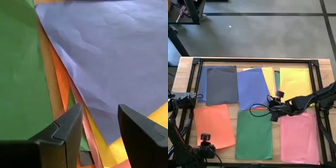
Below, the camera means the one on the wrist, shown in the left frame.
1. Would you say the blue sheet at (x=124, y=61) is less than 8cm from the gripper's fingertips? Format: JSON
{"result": false}
